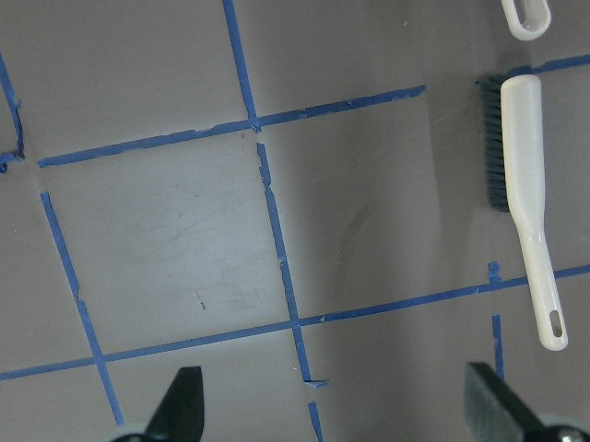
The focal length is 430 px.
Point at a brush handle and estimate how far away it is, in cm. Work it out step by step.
Position in the image: (521, 91)
Opposite edges: (517, 77), (545, 347)
Span in pixels = √((545 - 517)² + (347 - 77)²) = 271 px
Physical span ≈ 27.9 cm
Distance = focal length · physical span / span in pixels = 430 · 27.9 / 271 = 44.3 cm
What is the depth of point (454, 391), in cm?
54.6
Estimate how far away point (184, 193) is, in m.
0.472
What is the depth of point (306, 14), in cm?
43.0
